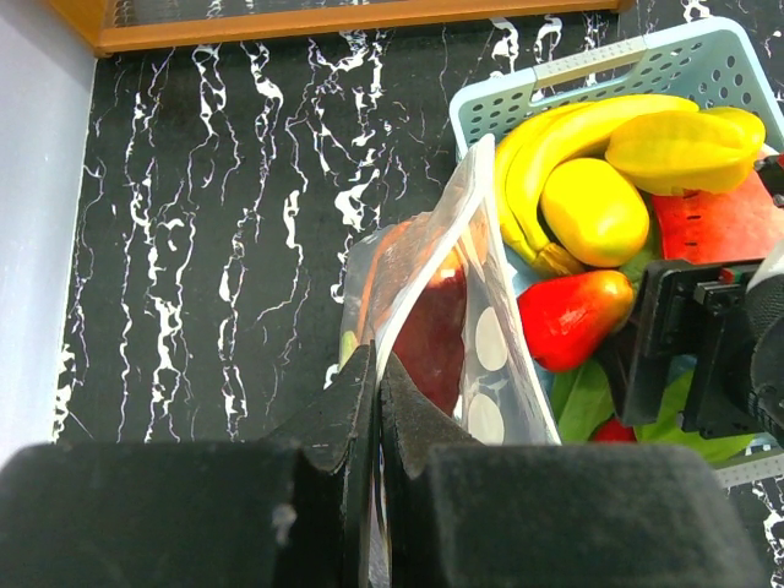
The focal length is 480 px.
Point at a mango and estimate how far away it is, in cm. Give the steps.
Pixel: (594, 211)
Endpoints: (554, 170), (636, 253)
Apparent size = √((636 − 554)² + (253 − 170)²) = 117 px
Physical size ≈ 8.0 cm
Depth = focal length × physical size / apparent size = 480 × 8.0 / 117 = 32.8 cm
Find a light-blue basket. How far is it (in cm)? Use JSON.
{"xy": [703, 61], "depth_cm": 34.8}
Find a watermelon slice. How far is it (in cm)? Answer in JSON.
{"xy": [736, 226], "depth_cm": 30.1}
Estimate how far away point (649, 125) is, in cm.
31.8
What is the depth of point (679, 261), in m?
0.241
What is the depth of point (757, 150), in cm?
28.2
